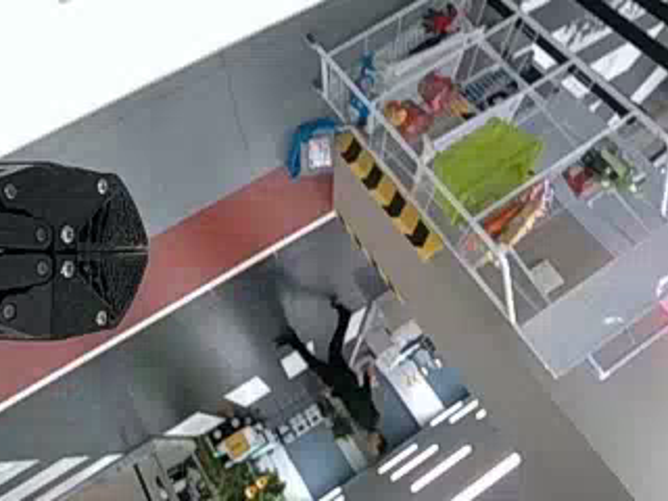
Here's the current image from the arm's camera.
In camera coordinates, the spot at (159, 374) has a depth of 391.9 cm.
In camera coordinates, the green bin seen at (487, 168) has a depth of 153.9 cm.
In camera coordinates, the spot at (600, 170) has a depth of 163.9 cm.
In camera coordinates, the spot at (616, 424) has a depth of 188.2 cm.
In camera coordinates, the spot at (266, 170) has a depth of 227.5 cm.
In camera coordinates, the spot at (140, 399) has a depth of 419.1 cm.
